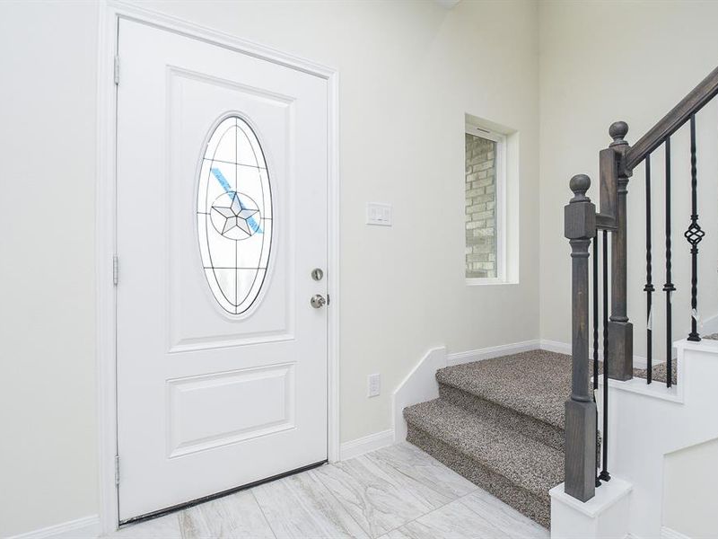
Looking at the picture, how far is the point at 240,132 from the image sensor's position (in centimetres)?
189

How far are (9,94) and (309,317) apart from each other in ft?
4.80

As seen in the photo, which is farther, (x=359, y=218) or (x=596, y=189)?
(x=596, y=189)

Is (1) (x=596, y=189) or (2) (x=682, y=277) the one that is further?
(1) (x=596, y=189)

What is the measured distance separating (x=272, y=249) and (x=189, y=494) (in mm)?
1160

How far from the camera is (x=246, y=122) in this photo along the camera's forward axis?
1.90 meters

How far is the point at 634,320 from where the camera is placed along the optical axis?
2573 mm

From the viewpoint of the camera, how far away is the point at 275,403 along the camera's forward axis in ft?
6.39

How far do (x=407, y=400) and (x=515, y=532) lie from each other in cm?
93

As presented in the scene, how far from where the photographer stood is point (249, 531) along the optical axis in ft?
5.18

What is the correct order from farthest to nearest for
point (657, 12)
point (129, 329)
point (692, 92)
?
point (657, 12) > point (129, 329) > point (692, 92)

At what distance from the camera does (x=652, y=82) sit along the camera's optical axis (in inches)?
96.3

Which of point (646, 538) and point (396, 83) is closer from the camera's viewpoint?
point (646, 538)

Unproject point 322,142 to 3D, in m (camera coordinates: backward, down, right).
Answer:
(-2.09, -0.68, -0.19)

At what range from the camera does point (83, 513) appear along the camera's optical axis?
1570 millimetres

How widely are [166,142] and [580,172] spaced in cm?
276

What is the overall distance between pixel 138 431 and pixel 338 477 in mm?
944

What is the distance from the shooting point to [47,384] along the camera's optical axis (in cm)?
152

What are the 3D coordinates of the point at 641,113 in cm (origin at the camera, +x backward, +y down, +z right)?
(-251, -104, 188)

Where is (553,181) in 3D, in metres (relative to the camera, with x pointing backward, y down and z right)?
(-3.03, -0.70, 1.55)

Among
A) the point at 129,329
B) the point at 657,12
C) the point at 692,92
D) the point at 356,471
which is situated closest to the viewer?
the point at 692,92

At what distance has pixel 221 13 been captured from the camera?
183cm

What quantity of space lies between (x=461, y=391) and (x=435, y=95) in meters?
1.88
